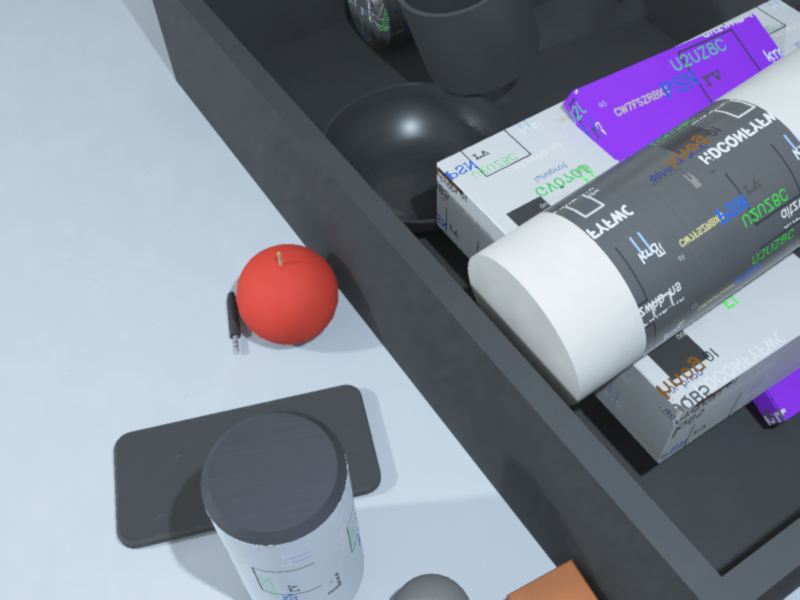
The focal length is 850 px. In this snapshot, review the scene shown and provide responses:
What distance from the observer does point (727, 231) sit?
0.40 metres

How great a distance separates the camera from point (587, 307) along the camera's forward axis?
382 mm

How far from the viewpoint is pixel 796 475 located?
49.9cm

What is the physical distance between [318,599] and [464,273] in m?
0.26

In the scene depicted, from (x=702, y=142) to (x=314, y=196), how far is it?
0.790ft

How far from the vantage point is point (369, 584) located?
47.1 cm

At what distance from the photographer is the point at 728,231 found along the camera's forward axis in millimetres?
399

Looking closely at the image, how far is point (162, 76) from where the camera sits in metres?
0.75

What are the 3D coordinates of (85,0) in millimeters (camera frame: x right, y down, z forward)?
(-304, -290, 827)

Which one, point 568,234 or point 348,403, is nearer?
point 568,234

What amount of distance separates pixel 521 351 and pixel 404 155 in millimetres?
275

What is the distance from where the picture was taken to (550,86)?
0.72 meters

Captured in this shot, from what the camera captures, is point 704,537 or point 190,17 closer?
point 704,537

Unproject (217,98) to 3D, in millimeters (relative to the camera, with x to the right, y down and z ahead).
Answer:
(-138, -153, 647)

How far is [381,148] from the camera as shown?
66.7cm

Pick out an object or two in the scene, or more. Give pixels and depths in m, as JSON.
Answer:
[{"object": "can", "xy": [285, 508], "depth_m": 0.370}]

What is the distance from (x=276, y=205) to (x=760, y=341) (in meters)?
0.36
